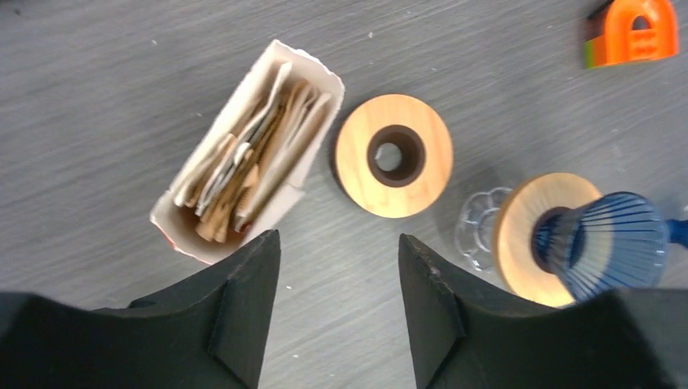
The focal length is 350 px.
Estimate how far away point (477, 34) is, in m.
0.379
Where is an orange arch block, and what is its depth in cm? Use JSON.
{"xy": [634, 26], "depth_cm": 39.5}
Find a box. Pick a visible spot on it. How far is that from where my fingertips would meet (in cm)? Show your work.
Where the fingertips would meet: pixel (338, 238), depth ≈ 14.9 cm
Box: pixel (175, 219), depth ≈ 21.5 cm
Forward = object depth - fingertip depth = 21.5 - 14.9 = 6.6 cm
Right of the fingertips ≈ -10.1 cm
Down from the fingertips ≈ -0.4 cm
Total distance = sqrt(forward^2 + right^2 + down^2) = sqrt(6.6^2 + (-10.1)^2 + (-0.4)^2) = 12.1 cm
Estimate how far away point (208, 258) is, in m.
0.215
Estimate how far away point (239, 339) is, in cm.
9.3
